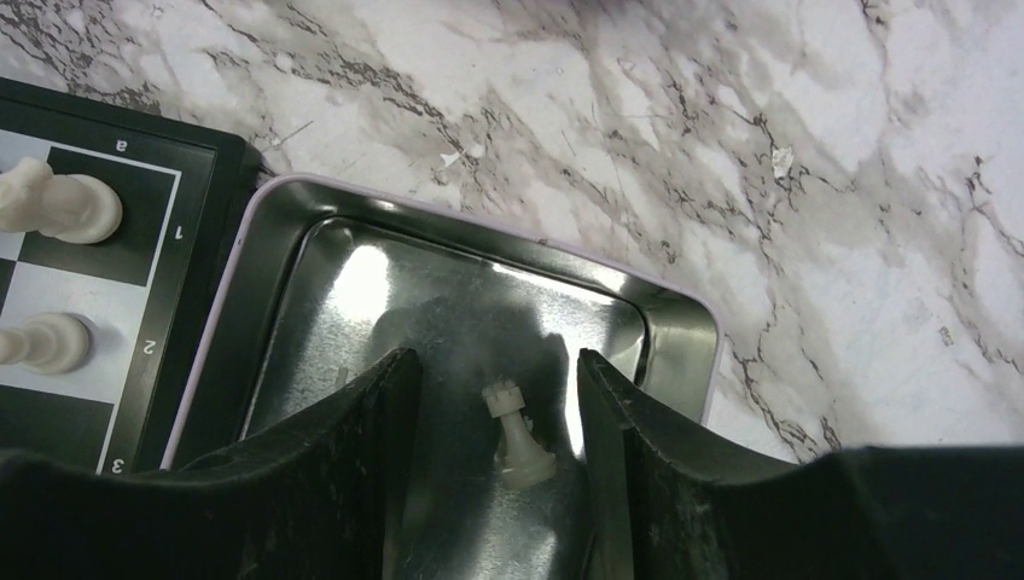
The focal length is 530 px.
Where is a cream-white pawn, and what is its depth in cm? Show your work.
Location: (62, 206)
Endpoints: (54, 236), (64, 175)
Span in the image = sqrt((64 - 54)**2 + (236 - 175)**2) = 62 px
Actual span ~ 1.5 cm
Distance from the camera = focal length * actual span / span in the image = 530 * 1.5 / 62 = 12.8 cm
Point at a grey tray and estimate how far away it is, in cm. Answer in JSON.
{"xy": [367, 272], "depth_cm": 16.3}
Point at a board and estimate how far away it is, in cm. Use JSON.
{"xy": [133, 283], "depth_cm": 13.9}
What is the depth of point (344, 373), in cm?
16.0
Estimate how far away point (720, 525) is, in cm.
4.8
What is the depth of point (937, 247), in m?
0.196
